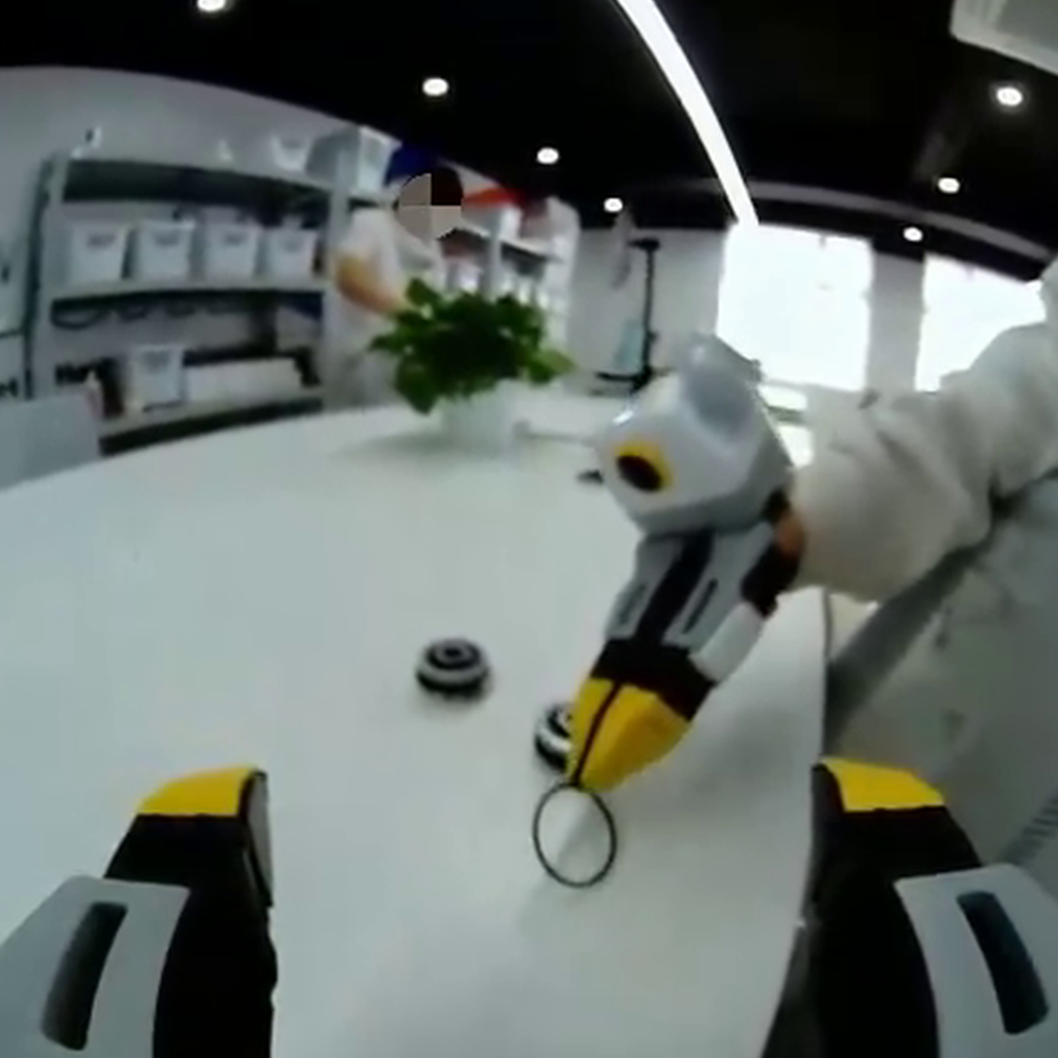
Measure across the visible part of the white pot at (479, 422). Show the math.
Real span ~ 13.0 cm
Opposite edges: (442, 418), (514, 418)
Apparent span = 514 - 442 = 72 px
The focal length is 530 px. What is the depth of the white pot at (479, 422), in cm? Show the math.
Distance from the camera = focal length * real span / apparent span = 530 * 13.0 / 72 = 95.7 cm
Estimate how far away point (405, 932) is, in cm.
14.9
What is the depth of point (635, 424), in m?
0.215
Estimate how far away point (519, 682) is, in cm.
31.0
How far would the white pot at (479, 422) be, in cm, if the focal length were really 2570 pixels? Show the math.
Distance from the camera = focal length * real span / apparent span = 2570 * 13.0 / 72 = 464.0 cm
